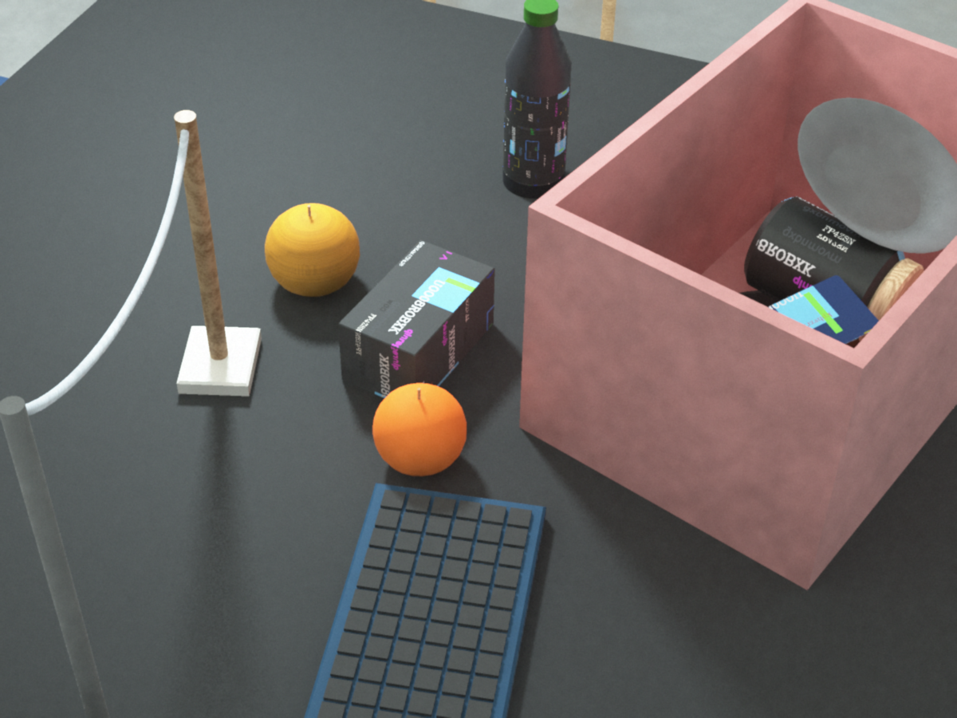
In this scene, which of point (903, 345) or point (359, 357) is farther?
point (359, 357)

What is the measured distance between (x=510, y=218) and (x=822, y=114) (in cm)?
34.0

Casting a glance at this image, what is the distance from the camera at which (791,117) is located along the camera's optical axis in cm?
135.4

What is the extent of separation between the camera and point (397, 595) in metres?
1.080

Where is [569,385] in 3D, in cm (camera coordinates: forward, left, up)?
(115.4, -6.8, -2.0)

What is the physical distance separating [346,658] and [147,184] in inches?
23.37

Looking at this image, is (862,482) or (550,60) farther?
(550,60)

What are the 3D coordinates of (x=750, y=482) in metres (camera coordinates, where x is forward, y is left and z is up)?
(1.083, -0.191, -0.087)

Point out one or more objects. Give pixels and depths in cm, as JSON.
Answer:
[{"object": "box", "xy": [417, 321], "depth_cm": 122.1}, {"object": "plate", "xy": [880, 174], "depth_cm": 118.7}]

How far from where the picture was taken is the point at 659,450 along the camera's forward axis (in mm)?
1128

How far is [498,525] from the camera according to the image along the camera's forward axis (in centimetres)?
113.2

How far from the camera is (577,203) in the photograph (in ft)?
3.619

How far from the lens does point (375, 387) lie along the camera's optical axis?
1243 mm

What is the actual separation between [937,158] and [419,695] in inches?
22.67

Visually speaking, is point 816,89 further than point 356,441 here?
Yes

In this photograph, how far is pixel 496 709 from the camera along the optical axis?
3.332ft

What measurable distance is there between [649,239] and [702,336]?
21.6cm

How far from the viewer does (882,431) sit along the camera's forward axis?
1.078 metres
